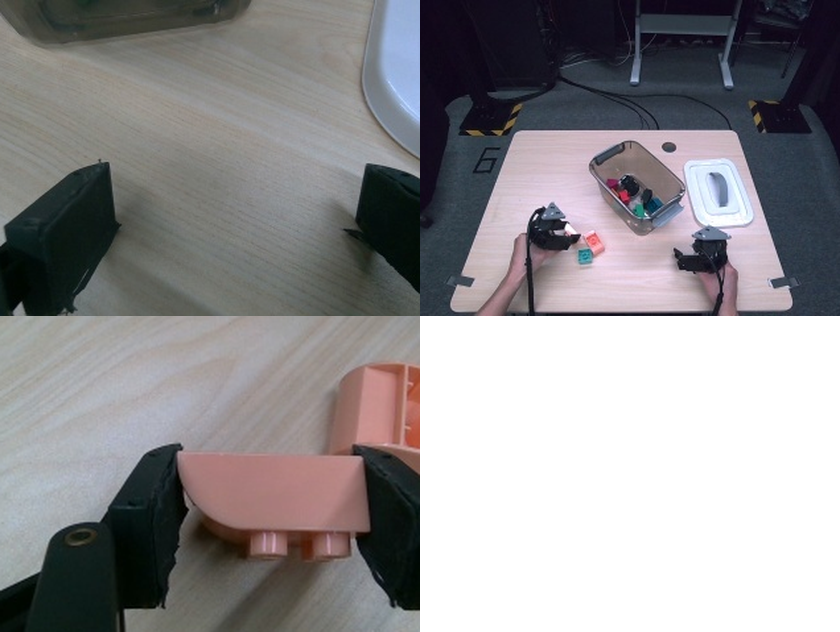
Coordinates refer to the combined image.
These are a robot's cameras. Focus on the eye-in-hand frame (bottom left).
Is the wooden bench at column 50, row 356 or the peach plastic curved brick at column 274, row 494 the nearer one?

The peach plastic curved brick.

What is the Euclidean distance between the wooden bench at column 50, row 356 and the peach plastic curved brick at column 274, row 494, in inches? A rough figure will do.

About 4 inches.

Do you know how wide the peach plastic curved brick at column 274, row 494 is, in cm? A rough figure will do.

About 2 centimeters.

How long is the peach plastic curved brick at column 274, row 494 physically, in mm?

About 38 millimeters.

